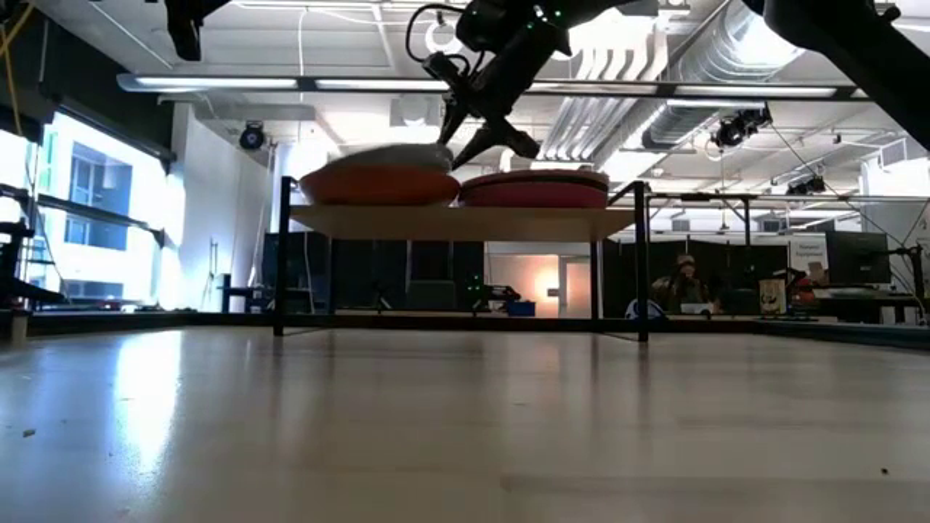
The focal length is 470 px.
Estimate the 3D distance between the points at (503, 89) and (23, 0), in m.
0.47
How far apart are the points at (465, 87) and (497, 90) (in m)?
0.04
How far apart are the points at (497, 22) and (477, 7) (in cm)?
4.2
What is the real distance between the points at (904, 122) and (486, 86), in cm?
41.1
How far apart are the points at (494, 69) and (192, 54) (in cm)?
33.0
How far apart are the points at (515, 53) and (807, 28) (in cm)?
29.8
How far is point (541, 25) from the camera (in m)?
0.58
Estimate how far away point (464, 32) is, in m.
0.64
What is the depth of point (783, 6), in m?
0.46
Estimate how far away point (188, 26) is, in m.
0.47
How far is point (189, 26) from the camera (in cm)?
46.7
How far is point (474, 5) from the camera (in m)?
0.62
